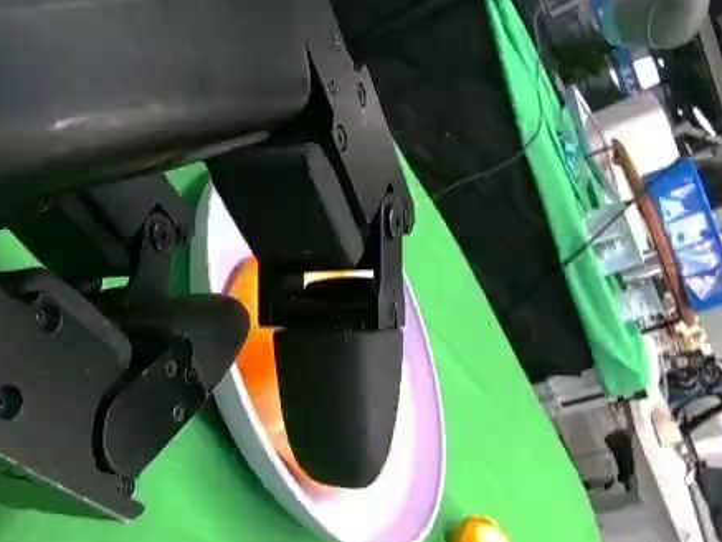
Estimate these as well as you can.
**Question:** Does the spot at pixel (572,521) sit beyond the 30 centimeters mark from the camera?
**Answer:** yes

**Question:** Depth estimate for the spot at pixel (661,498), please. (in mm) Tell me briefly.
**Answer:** In this image, the depth of the spot at pixel (661,498) is roughly 1148 millimeters.

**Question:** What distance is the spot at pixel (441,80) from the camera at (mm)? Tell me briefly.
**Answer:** In this image, the depth of the spot at pixel (441,80) is roughly 864 millimeters.

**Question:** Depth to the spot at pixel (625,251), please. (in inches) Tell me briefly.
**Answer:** The spot at pixel (625,251) lies at roughly 39.5 inches from the camera.

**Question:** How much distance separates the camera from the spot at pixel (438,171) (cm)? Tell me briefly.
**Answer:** In this image, the depth of the spot at pixel (438,171) is roughly 92.3 centimeters.

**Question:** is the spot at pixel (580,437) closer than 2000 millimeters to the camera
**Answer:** no

